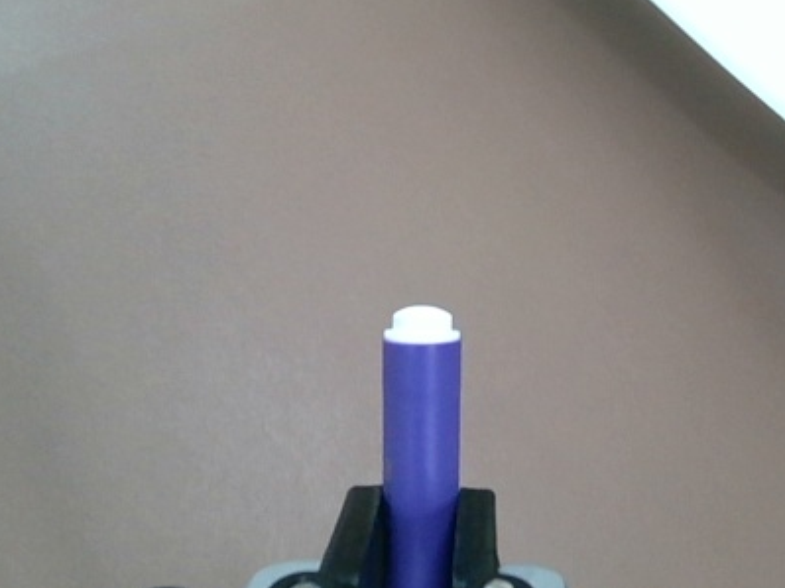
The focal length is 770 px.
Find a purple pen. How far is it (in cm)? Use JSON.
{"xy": [418, 343], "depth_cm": 14.9}
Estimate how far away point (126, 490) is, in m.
0.321
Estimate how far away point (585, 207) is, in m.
0.445
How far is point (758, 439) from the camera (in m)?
0.391
